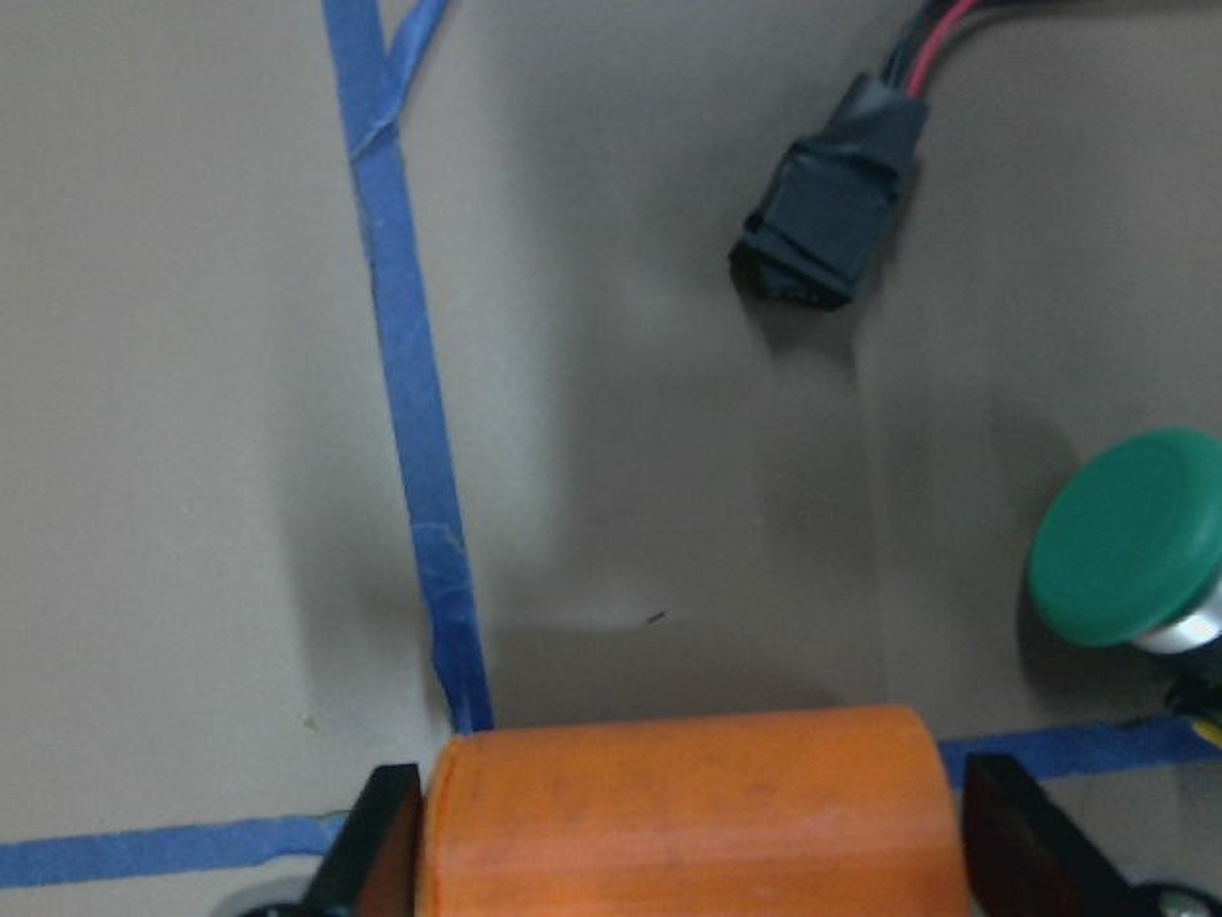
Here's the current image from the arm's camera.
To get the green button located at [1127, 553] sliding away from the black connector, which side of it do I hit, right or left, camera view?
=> Left.
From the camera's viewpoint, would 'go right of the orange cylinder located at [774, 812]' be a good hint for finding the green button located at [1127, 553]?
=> Yes.
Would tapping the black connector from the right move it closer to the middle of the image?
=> Yes.
